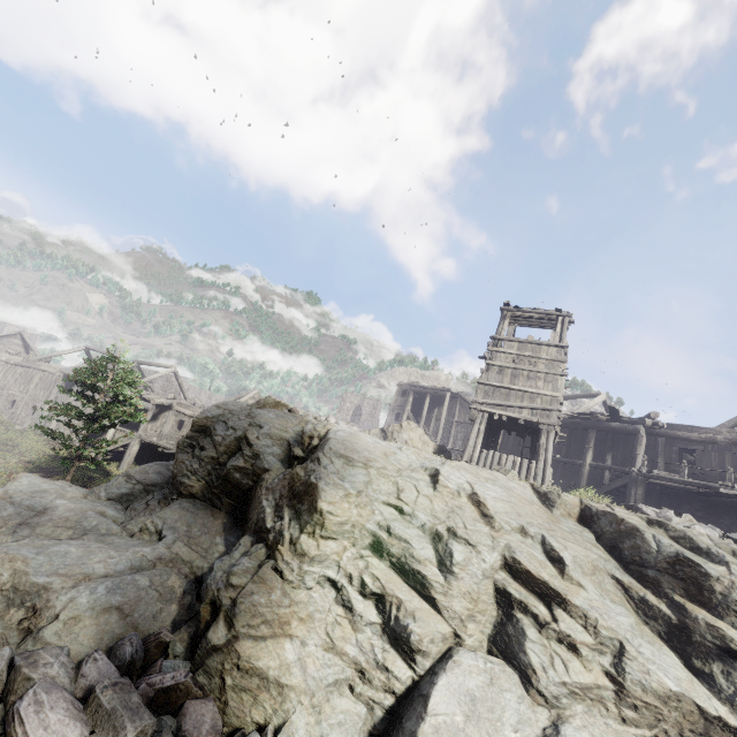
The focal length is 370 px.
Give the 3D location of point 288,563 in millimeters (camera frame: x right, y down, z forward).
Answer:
(-1726, 4209, 7945)

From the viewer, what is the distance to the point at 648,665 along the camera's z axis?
22.6 feet

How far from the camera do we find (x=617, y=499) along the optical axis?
19.8 metres

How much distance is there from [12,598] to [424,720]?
8.32 meters

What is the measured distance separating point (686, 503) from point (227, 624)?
2099cm

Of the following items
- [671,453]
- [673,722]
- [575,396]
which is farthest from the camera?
[575,396]

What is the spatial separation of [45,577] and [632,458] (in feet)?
74.0

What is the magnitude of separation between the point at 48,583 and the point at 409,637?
7.64m

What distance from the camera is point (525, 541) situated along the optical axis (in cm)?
846

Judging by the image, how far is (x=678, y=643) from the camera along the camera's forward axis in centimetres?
750

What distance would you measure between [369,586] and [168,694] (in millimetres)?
3816

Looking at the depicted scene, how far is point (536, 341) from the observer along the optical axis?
17375mm

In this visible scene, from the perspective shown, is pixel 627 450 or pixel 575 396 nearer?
pixel 627 450

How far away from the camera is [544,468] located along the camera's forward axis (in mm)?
15383

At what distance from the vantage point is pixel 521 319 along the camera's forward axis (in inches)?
786

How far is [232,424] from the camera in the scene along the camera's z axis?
14219mm

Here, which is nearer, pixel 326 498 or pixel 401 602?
pixel 401 602

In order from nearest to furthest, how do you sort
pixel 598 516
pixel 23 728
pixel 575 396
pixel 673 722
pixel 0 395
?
pixel 23 728, pixel 673 722, pixel 598 516, pixel 575 396, pixel 0 395

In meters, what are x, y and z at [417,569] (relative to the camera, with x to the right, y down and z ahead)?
(1.04, 4.26, 7.80)

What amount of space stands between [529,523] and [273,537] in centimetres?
610

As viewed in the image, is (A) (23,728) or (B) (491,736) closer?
(A) (23,728)

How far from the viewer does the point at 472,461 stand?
16.5m

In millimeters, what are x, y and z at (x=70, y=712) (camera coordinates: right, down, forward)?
(-4266, 4926, 5281)
